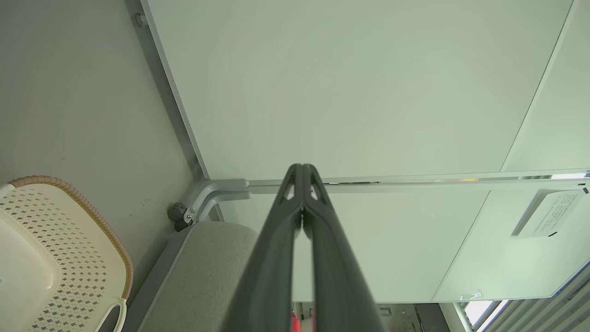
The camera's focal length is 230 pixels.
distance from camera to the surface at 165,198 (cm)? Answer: Its depth is about 76.8cm.
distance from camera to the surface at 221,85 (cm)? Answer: Its depth is about 71.2cm.
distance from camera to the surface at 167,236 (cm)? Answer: Its depth is about 76.7cm.
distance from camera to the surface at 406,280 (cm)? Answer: Its depth is about 126.9cm.
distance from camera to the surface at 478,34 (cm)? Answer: Its depth is about 58.0cm.
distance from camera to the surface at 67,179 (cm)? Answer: Its depth is about 45.2cm.
